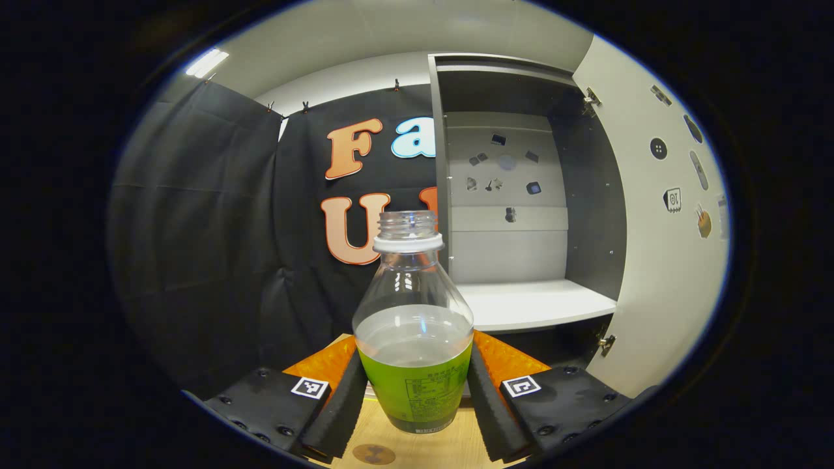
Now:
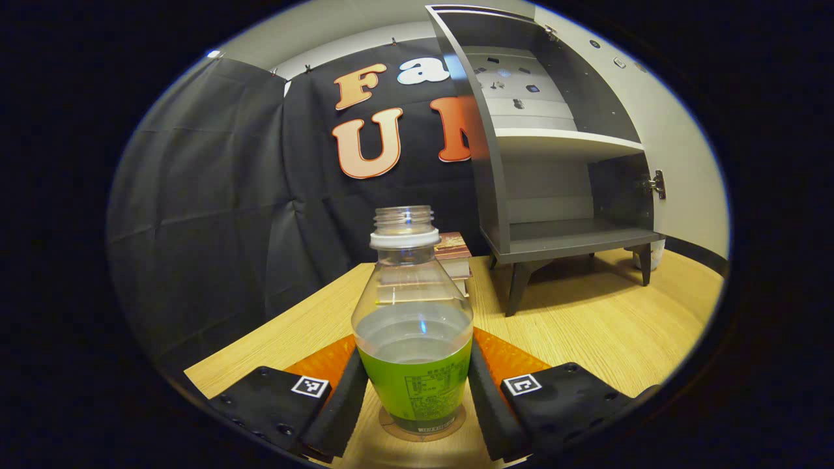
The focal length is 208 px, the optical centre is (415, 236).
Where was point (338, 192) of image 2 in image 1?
[325, 266]
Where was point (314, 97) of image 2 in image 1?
[307, 150]
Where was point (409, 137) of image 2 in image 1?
hidden
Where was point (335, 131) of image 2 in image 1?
[323, 205]
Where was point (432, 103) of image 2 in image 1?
[422, 192]
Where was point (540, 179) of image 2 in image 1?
hidden
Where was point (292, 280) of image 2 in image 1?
[281, 338]
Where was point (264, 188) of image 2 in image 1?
[255, 255]
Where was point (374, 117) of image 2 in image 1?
[361, 200]
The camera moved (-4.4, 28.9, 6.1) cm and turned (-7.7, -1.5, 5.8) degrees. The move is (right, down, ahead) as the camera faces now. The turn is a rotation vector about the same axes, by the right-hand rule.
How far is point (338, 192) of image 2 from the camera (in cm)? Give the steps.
Match in image 1: (325, 266)
Lens distortion: too large to triangulate
Estimated depth ≈ 80.4 cm
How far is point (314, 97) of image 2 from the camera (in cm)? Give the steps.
Match in image 1: (307, 150)
Lens distortion: too large to triangulate
Estimated depth ≈ 74.4 cm
